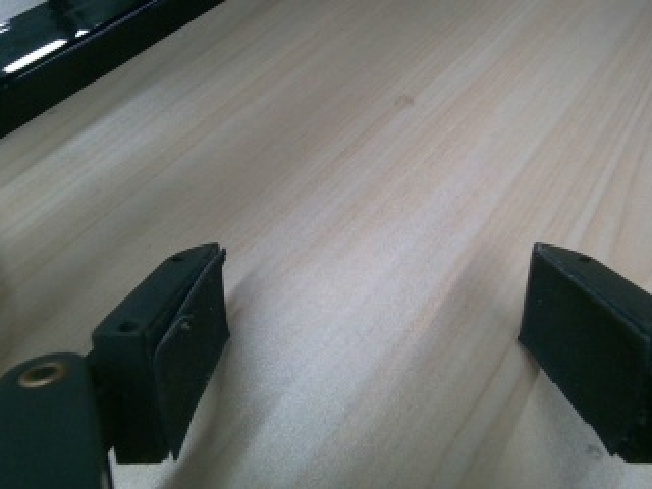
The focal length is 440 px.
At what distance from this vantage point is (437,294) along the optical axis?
4.32 inches

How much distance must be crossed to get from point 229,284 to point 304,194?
0.033 m

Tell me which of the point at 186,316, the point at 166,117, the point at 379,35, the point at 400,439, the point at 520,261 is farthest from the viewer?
the point at 379,35

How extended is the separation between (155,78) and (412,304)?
0.371 ft

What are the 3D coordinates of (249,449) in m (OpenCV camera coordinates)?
(-0.016, 0.043, 0.092)

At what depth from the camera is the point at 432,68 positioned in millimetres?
151

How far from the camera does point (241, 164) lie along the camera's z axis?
13.1 centimetres

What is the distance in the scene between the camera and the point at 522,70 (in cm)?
15.1

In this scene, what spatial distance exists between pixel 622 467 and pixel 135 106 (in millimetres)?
158

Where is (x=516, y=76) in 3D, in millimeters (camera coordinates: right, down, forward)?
(65, -57, 149)

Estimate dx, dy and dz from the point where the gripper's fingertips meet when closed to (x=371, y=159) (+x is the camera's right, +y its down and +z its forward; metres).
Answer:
(0.002, -0.033, 0.018)

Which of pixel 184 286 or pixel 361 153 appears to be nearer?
pixel 184 286

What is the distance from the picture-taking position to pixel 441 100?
0.144 m

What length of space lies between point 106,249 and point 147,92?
0.193 ft

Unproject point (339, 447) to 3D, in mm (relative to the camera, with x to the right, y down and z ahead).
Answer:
(3, 43, 93)

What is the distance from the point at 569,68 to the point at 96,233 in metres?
0.160

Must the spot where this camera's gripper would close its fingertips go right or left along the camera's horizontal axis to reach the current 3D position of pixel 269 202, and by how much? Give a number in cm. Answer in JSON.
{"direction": "left", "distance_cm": 2.7}

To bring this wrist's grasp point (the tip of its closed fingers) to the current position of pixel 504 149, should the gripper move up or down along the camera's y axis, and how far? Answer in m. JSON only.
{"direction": "up", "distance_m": 0.036}

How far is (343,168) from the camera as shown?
5.11 inches

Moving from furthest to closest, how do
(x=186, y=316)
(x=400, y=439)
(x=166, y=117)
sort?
(x=166, y=117) → (x=400, y=439) → (x=186, y=316)

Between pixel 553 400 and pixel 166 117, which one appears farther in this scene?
pixel 166 117

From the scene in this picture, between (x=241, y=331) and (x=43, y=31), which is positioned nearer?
(x=241, y=331)

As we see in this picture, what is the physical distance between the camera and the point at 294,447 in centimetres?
9.3

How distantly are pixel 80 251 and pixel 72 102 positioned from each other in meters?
0.058

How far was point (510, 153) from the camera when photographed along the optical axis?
0.433 feet

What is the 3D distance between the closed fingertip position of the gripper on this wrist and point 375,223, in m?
0.015

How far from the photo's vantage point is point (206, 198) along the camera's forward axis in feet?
0.408
